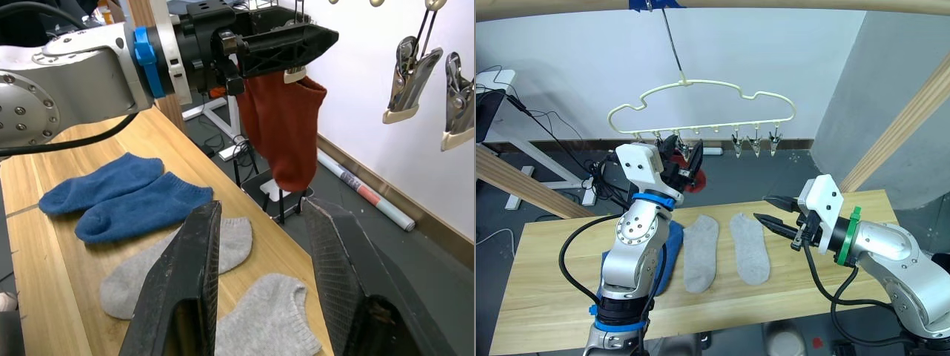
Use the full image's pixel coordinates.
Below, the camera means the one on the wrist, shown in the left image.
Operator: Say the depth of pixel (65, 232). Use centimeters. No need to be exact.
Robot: 39
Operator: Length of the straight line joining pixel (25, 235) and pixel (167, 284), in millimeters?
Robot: 426
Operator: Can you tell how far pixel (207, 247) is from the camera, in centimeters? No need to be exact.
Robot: 7
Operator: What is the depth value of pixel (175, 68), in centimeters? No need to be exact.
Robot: 21
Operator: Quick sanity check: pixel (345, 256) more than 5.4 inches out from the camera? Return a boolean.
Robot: false
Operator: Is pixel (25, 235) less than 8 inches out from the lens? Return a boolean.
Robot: false
